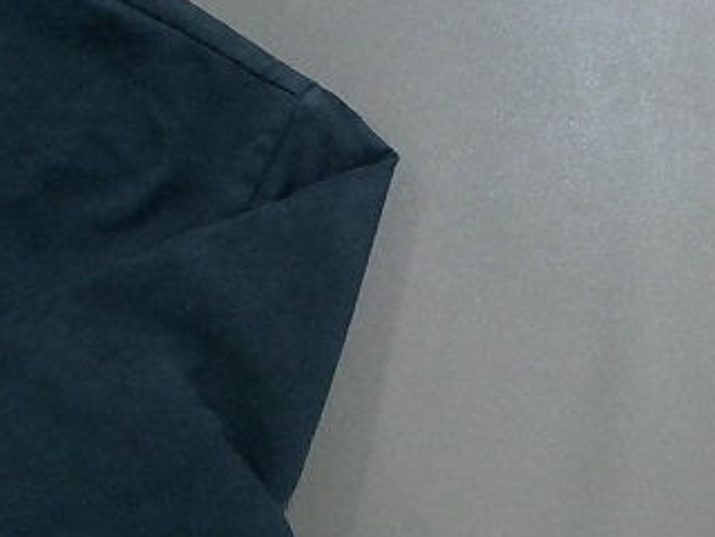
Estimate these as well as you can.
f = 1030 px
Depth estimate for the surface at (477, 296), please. roughly 12.2 in
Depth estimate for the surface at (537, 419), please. roughly 11.9 in
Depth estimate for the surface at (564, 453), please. roughly 11.9 in
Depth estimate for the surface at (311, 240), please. roughly 12.2 in
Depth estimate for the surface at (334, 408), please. roughly 12.1 in
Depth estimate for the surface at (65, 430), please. roughly 12.0 in
